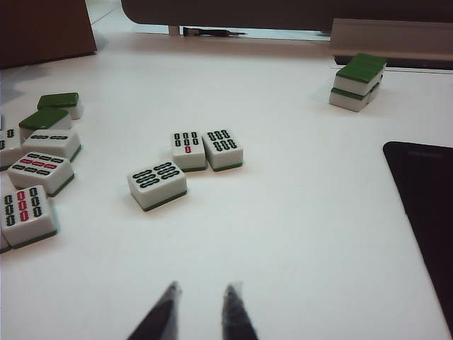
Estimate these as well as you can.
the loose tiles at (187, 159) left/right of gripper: left
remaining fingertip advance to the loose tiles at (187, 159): 8.7in
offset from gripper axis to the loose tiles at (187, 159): 1.5in left and 2.6in down
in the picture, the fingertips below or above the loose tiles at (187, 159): below
